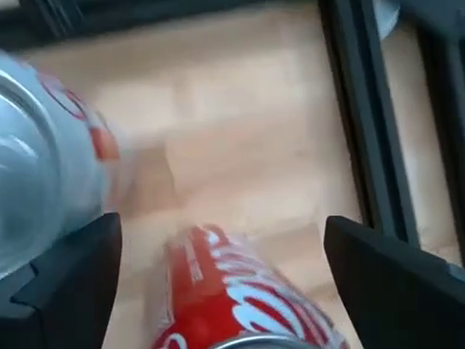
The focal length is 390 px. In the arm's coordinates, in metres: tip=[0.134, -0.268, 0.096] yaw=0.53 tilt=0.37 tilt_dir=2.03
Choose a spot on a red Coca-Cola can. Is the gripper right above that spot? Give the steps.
Red Coca-Cola can: at (234, 324)
Going straight down, the gripper lands at: (210, 198)
Error right in the image ~ -0.002 m
Error up in the image ~ -0.021 m
Image right, in the arm's axes = (cos(yaw), sin(yaw)) = (cos(0.53), sin(0.53)) = (0.863, 0.506)
Image up, in the arm's axes = (-sin(yaw), cos(yaw)) = (-0.506, 0.863)
Move = error right * image right + error up * image up = -0.002 * (0.863, 0.506) + (-0.021) * (-0.506, 0.863) = (0.009, -0.019) m
New position = tip + move = (0.134, -0.268) + (0.009, -0.019) = (0.143, -0.287) m
Length of the move = sqrt(0.009**2 + (-0.019)**2) = 0.021 m
Lined up (within 0.02 m)? 0.021 >= 0.02, so no
